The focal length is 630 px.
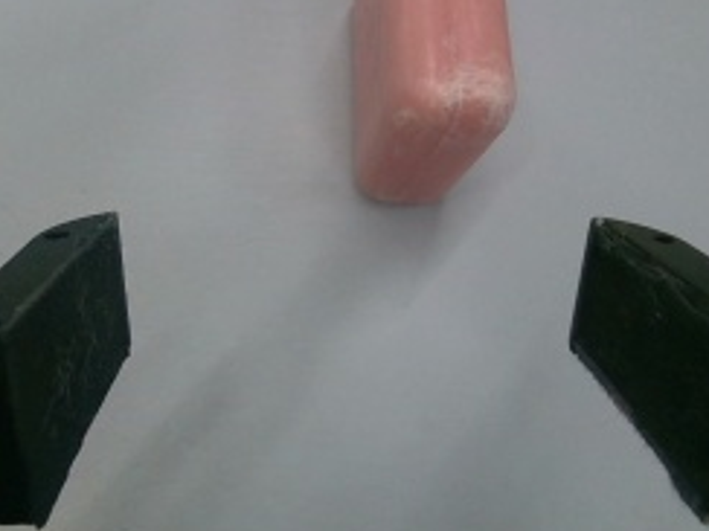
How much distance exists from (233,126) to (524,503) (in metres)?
0.134

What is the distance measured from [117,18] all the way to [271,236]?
0.085m

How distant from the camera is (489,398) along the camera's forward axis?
0.177 m

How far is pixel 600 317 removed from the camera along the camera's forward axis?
3.99 inches

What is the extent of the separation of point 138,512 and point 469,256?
0.114 meters

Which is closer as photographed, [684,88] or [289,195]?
[289,195]

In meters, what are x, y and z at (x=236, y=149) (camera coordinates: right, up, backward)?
(-0.035, 0.034, -0.185)

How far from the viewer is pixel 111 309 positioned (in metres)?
0.096

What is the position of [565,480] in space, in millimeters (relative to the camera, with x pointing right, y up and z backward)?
(57, -58, -174)

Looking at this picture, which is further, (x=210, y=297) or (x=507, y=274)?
(x=507, y=274)

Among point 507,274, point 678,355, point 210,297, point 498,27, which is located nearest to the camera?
point 678,355

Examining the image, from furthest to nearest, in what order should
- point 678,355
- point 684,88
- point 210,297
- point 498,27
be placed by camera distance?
point 684,88 → point 210,297 → point 498,27 → point 678,355

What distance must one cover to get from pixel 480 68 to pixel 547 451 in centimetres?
10.3

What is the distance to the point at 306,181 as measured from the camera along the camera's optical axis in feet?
0.611

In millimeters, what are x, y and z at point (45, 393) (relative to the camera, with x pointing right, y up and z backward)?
(-39, -16, -76)

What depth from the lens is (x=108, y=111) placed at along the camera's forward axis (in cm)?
18.0

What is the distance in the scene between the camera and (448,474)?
0.552 ft

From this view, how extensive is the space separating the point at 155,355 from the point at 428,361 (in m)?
0.074

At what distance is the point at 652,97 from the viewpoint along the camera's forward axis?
0.221 meters

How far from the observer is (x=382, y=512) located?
6.37 inches

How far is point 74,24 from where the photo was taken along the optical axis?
0.612 ft

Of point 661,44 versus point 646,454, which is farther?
point 661,44

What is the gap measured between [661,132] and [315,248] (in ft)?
0.413
